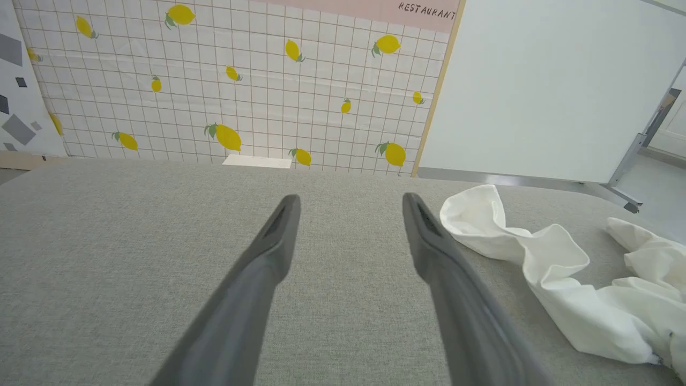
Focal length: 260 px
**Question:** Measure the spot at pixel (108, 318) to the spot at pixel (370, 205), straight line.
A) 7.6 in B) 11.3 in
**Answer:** B) 11.3 in

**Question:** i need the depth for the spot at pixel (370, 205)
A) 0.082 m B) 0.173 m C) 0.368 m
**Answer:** C) 0.368 m

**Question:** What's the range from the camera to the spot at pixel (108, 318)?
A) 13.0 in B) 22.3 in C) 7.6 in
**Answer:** C) 7.6 in

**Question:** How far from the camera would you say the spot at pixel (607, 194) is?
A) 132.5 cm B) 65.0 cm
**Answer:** A) 132.5 cm

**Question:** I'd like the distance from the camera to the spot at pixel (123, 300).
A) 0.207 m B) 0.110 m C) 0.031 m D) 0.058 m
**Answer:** A) 0.207 m

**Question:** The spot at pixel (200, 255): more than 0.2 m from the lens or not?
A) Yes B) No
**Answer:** A) Yes

